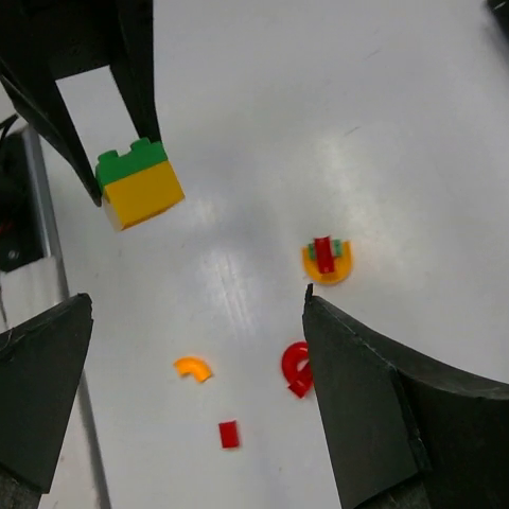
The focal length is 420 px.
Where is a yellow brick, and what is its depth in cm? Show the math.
Pixel: (142, 195)
Edges: (133, 173), (151, 217)
Size in pixels = √((151 - 133)² + (217 - 173)²) = 48 px
True size ≈ 2.1 cm
Depth = focal length × true size / size in pixels = 420 × 2.1 / 48 = 18.4 cm
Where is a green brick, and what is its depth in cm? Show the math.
Pixel: (113, 167)
Edges: (97, 174), (161, 144)
Size in pixels = √((161 - 97)² + (174 - 144)²) = 71 px
True size ≈ 3.2 cm
Depth = focal length × true size / size in pixels = 420 × 3.2 / 71 = 18.9 cm
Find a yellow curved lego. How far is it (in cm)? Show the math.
Pixel: (194, 366)
Edges: (175, 362), (211, 374)
Size in pixels = √((211 - 175)² + (374 - 362)²) = 38 px
True size ≈ 4.1 cm
Depth = focal length × true size / size in pixels = 420 × 4.1 / 38 = 45.3 cm
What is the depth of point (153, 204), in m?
0.186
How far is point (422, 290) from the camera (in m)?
0.379
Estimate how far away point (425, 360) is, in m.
0.088
